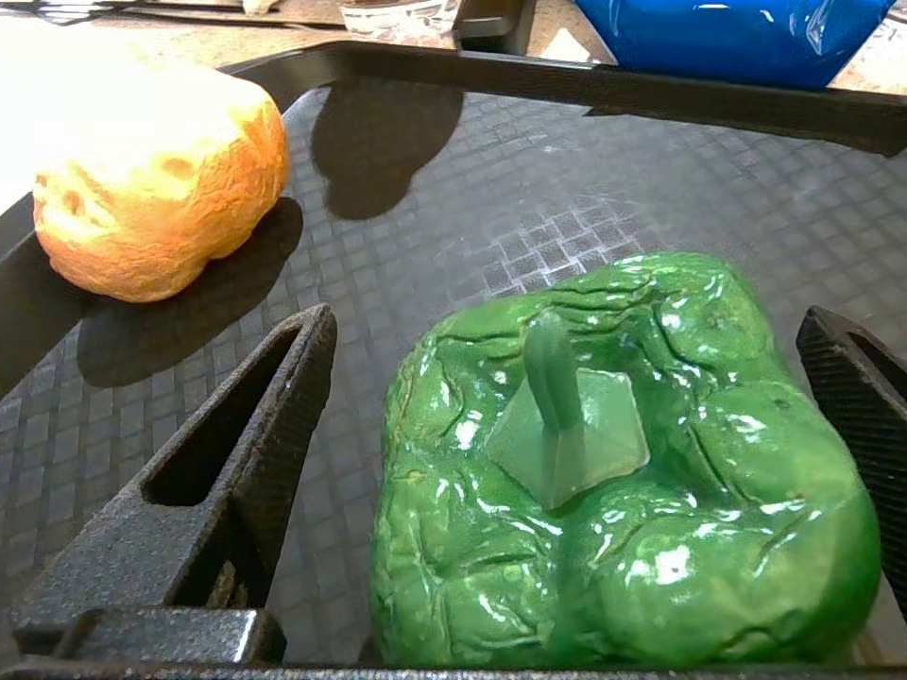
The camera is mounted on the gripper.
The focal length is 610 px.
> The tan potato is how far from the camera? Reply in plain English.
I'd estimate 19.8 centimetres.
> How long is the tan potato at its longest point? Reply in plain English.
Roughly 9.1 centimetres.
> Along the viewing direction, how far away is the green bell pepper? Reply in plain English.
Looks like 6.9 centimetres.
